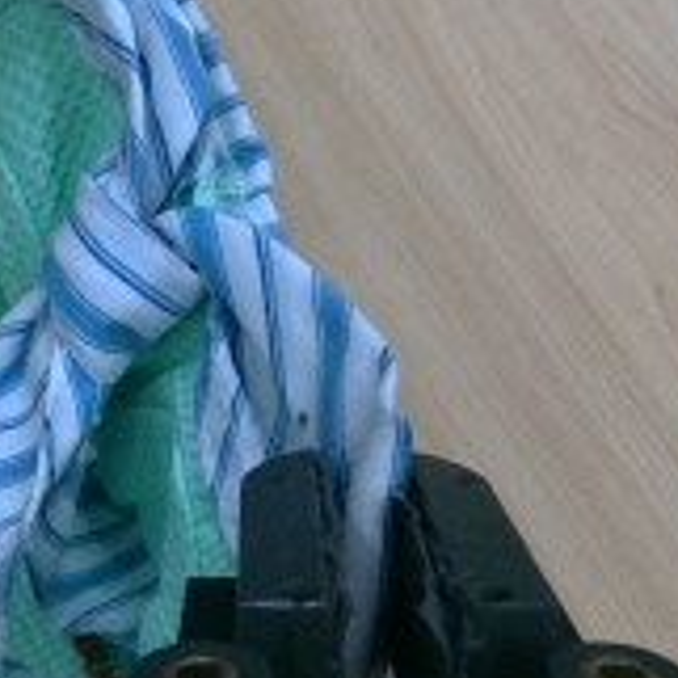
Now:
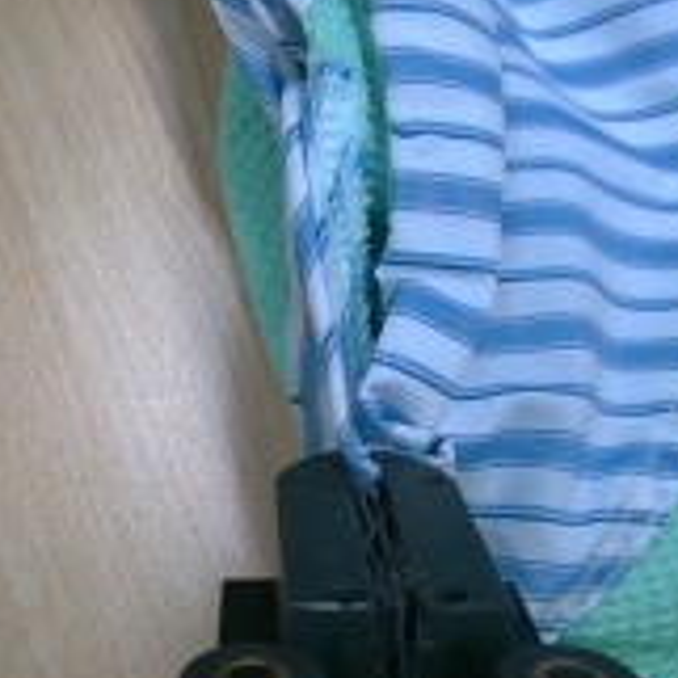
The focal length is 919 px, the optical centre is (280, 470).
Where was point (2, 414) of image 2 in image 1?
out of view
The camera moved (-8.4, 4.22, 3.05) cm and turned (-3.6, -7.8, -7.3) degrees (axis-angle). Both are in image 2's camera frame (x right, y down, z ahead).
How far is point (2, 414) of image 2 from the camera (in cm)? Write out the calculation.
Match in image 1: out of view, so can't triangulate
Estimated depth: about 12.4 cm
